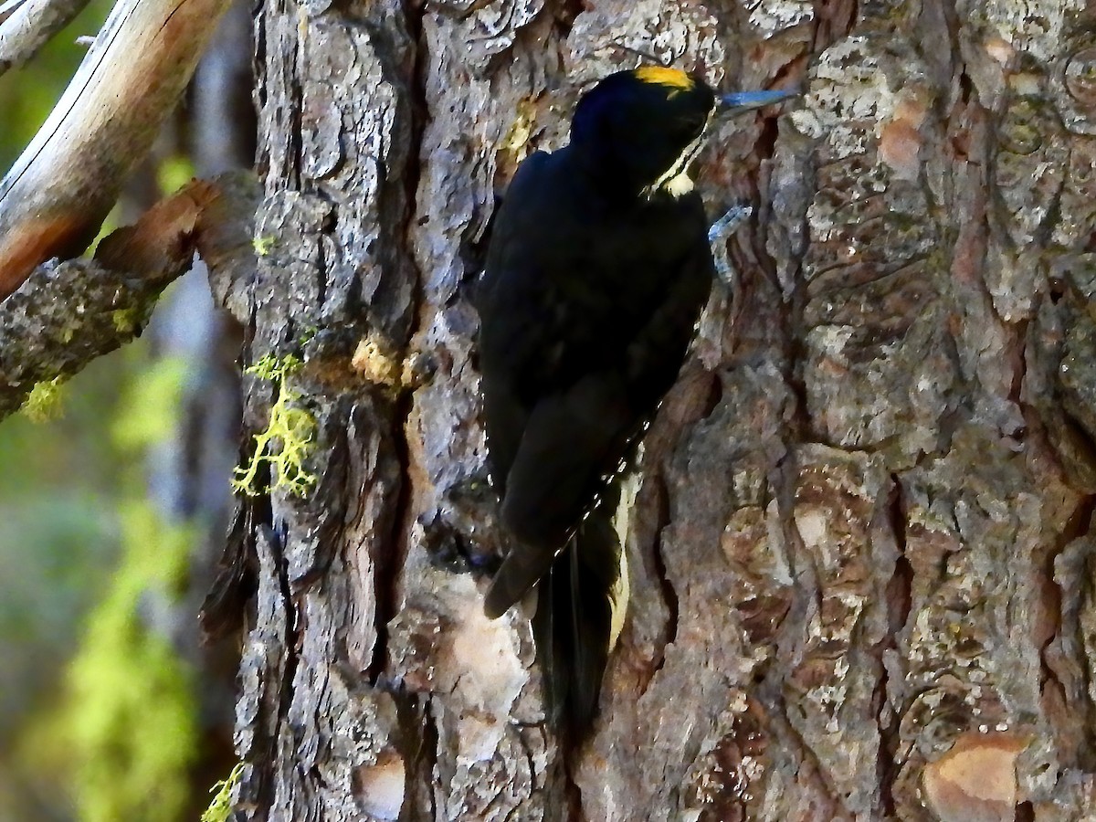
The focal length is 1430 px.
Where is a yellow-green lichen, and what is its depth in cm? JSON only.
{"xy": [279, 435], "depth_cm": 46.6}
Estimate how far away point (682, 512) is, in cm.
43.4
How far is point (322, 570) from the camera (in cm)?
46.2
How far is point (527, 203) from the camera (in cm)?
45.4
